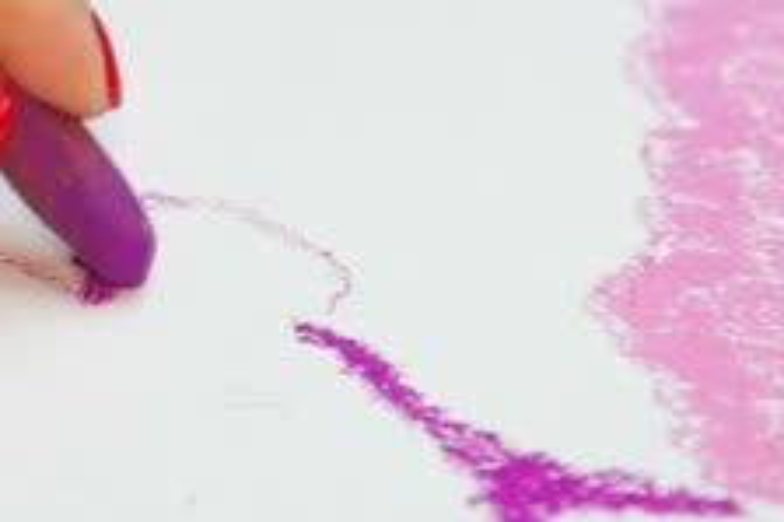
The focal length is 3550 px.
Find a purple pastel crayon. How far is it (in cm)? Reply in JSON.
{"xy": [78, 190], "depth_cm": 42.0}
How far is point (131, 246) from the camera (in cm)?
42.1
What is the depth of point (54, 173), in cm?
42.2
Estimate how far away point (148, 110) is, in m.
0.45
